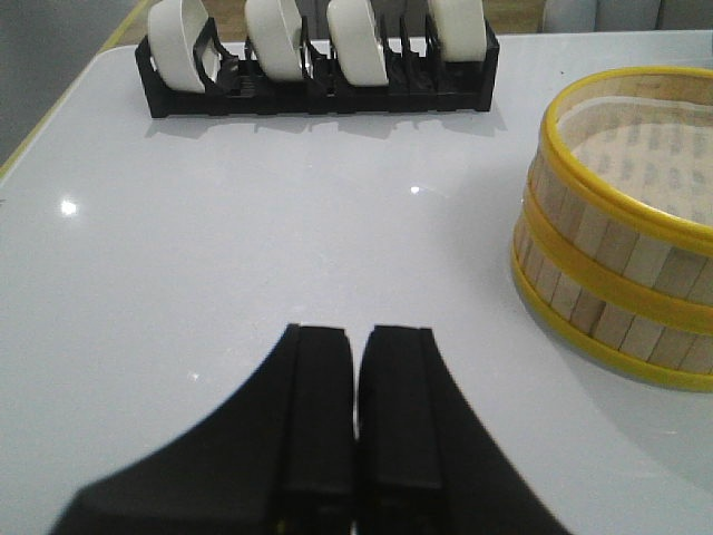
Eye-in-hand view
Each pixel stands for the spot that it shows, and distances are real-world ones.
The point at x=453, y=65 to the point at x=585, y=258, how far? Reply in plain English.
0.382 metres or so.
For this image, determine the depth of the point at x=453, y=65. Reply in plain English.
0.660 metres.
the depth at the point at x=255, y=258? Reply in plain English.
Looks like 0.471 metres.
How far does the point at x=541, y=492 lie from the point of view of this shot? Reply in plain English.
I'd estimate 0.320 metres.
